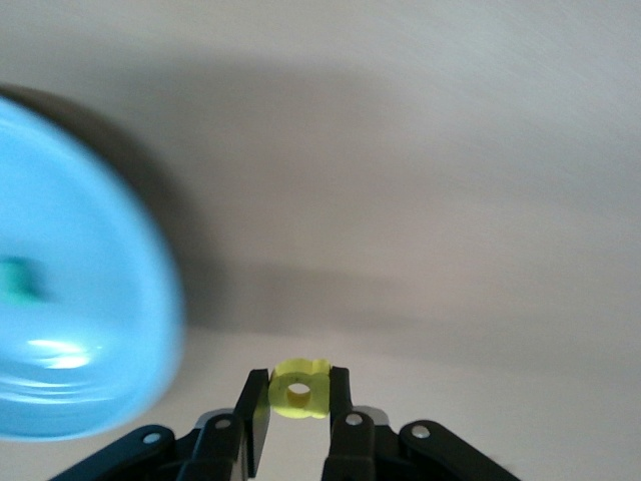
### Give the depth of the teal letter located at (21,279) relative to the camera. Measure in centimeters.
about 20.3 cm

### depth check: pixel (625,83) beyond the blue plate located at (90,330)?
no

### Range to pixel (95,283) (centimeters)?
about 20.1 cm

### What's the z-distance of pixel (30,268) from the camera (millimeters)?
about 200 mm

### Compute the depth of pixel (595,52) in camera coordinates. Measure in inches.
about 6.0 in

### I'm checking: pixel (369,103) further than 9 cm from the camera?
yes

